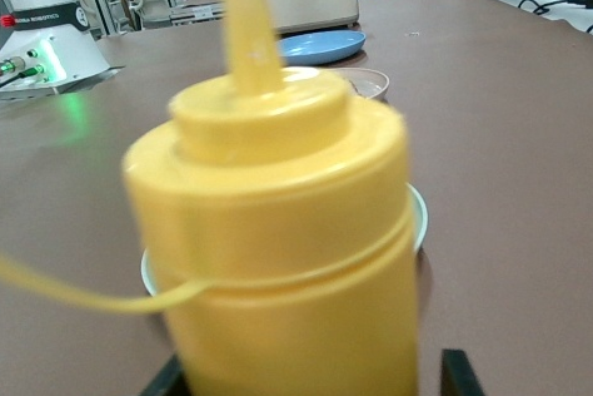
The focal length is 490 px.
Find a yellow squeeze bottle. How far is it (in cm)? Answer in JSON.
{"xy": [269, 194], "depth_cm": 8.5}
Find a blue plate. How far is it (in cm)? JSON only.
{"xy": [324, 46], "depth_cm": 90.5}
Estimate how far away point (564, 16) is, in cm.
99.9
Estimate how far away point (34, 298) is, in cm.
34.8
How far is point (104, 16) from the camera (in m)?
1.564
